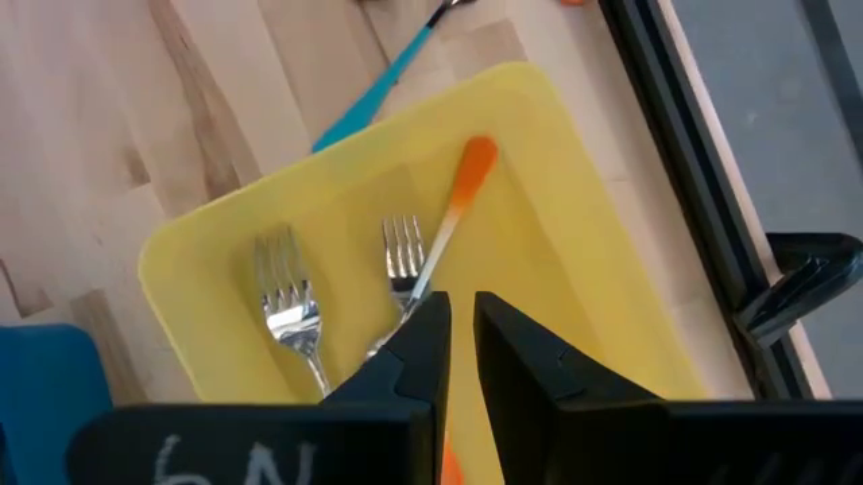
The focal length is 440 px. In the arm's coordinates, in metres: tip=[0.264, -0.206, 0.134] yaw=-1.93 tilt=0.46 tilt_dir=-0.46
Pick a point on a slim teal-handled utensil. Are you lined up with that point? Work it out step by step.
Slim teal-handled utensil: at (355, 120)
Spot straight below the gripper: (437, 299)
Offset right in the image ~ -0.046 m
Offset up in the image ~ 0.098 m
Image right, in the arm's axes = (cos(yaw), sin(yaw)) = (cos(-1.93), sin(-1.93)) = (-0.352, -0.936)
Image up, in the arm's axes = (-sin(yaw), cos(yaw)) = (0.936, -0.352)
Move = offset right * image right + offset up * image up = -0.046 * (-0.352, -0.936) + 0.098 * (0.936, -0.352) = (0.108, 0.009) m
Goal = tip + move = (0.264, -0.206) + (0.108, 0.009) = (0.372, -0.197) m
Length of the move = sqrt(0.108**2 + 0.009**2) = 0.108 m
Lined up (within 0.02 m)? 0.108 >= 0.02, so no
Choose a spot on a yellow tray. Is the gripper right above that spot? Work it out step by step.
Yellow tray: at (541, 249)
Spot straight below the gripper: (437, 299)
Offset right in the image ~ 0.058 m
Offset up in the image ~ 0.027 m
Image right, in the arm's axes = (cos(yaw), sin(yaw)) = (cos(-1.93), sin(-1.93)) = (-0.352, -0.936)
Image up, in the arm's axes = (-sin(yaw), cos(yaw)) = (0.936, -0.352)
Move = offset right * image right + offset up * image up = 0.058 * (-0.352, -0.936) + 0.027 * (0.936, -0.352) = (0.005, -0.064) m
Goal = tip + move = (0.264, -0.206) + (0.005, -0.064) = (0.269, -0.270) m
Length of the move = sqrt(0.005**2 + (-0.064)**2) = 0.064 m
Lined up (within 0.02 m)? 0.064 >= 0.02, so no
